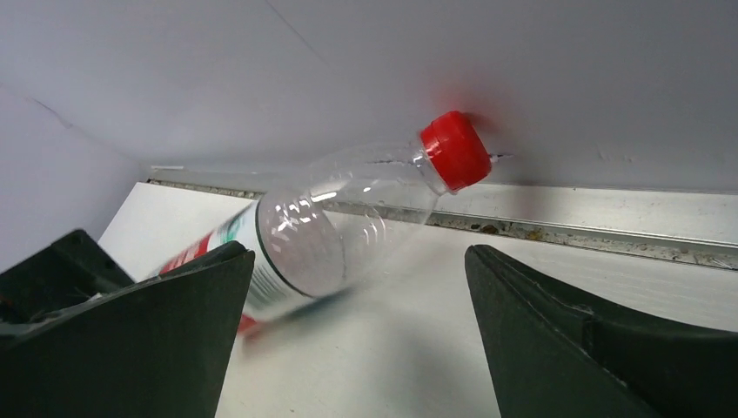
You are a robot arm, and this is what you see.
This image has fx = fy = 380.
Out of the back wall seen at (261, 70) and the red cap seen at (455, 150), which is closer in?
red cap
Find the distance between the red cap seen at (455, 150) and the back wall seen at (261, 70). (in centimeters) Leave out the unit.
12.3
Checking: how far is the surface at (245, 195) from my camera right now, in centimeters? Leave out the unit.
36.1
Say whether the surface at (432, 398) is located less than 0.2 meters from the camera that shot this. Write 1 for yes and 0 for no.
1
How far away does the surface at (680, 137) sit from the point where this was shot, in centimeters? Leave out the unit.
12.5
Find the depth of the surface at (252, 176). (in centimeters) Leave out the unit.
37.3
